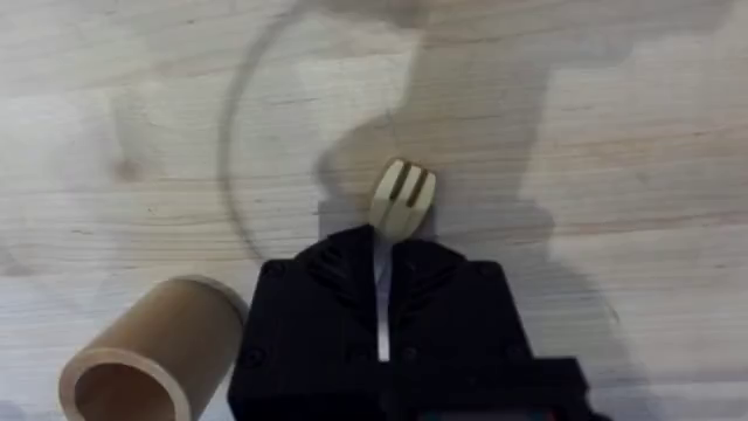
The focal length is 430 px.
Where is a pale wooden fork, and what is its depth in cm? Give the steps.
Location: (403, 197)
Endpoints: (375, 188), (426, 214)
Span in pixels = √((426 − 375)² + (214 − 188)²) = 57 px
True span ≈ 2.8 cm
Distance from the camera = focal length × true span ÷ span in pixels = 430 × 2.8 ÷ 57 = 21.1 cm
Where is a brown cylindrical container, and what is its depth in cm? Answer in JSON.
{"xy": [152, 351], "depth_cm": 17.5}
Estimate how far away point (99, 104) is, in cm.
19.6
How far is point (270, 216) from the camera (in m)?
0.208
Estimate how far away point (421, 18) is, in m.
0.175
